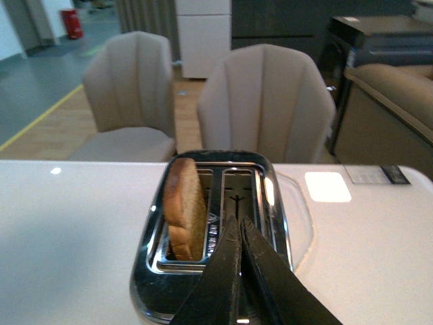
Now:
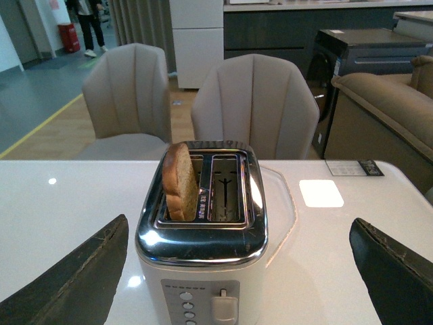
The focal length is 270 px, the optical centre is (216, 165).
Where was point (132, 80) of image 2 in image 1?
[135, 71]
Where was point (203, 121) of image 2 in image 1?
[210, 117]
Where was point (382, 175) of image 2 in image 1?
[409, 183]
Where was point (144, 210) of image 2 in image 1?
[141, 246]
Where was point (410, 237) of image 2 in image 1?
out of view
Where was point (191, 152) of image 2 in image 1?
[198, 165]
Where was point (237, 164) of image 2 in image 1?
[252, 182]
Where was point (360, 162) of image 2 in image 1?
[383, 168]
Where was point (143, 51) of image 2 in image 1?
[146, 39]
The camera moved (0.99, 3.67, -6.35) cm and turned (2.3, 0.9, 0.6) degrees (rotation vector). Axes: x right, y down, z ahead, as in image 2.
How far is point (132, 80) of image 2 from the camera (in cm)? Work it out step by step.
Same point in image 1: (135, 71)
Lens distortion: small
Corrected for the turn = (135, 71) rotated by (-2.3, -0.9, -0.6) degrees = (131, 83)
Disparity in y = 83 - 80 = 3 px, too small to triangulate
Depth by eye ≈ 134.8 cm
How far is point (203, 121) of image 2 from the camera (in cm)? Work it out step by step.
Same point in image 1: (210, 117)
Lens distortion: small
Corrected for the turn = (210, 117) rotated by (-2.3, -0.9, -0.6) degrees = (205, 128)
Disparity in y = 128 - 121 = 7 px, too small to triangulate
Depth by eye ≈ 103.7 cm
